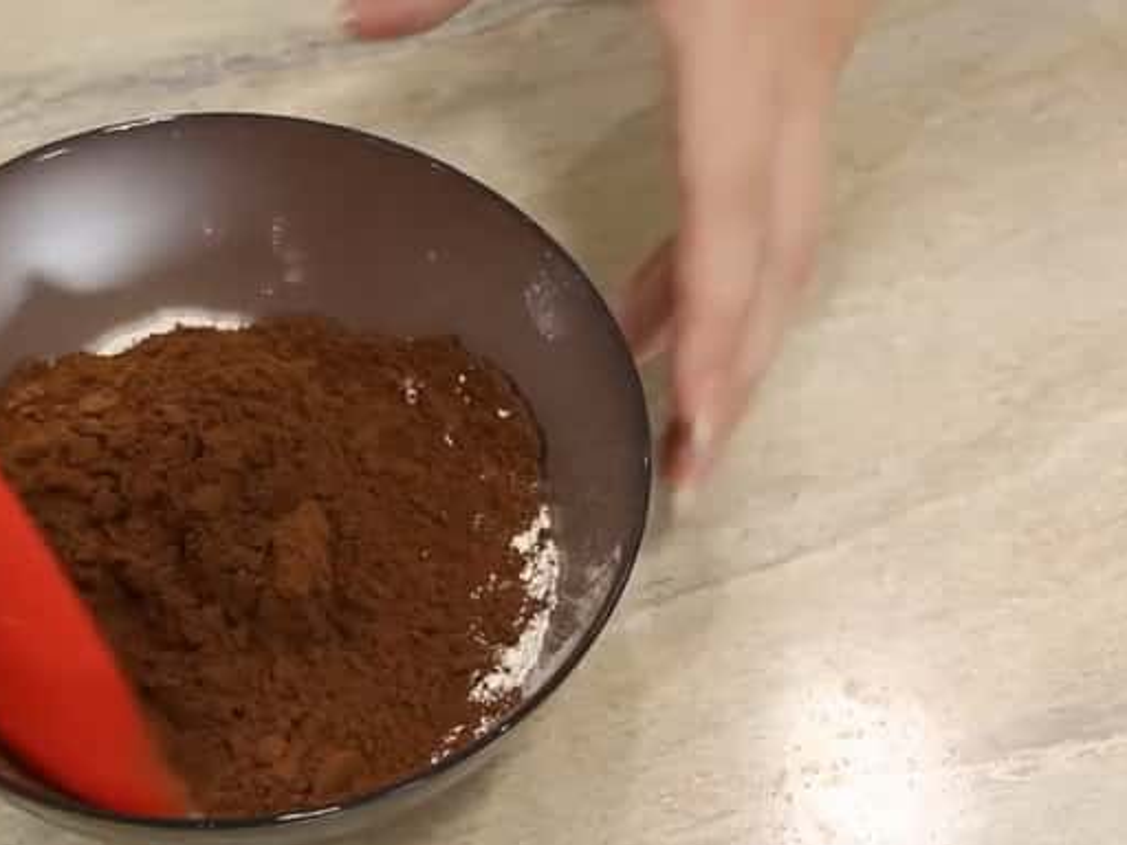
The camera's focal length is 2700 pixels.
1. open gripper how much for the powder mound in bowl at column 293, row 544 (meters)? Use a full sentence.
The real width of the powder mound in bowl at column 293, row 544 is roughly 0.115 meters.
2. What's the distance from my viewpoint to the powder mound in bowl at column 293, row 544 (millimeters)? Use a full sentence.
The distance between the lens and the powder mound in bowl at column 293, row 544 is 511 millimeters.
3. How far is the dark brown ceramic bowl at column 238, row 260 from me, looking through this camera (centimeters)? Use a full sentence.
Relative to the camera, the dark brown ceramic bowl at column 238, row 260 sits at a depth of 56.7 centimeters.
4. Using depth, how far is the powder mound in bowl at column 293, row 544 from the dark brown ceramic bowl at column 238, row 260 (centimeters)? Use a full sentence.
Going straight from the powder mound in bowl at column 293, row 544 to the dark brown ceramic bowl at column 238, row 260 covers 8.2 centimeters.
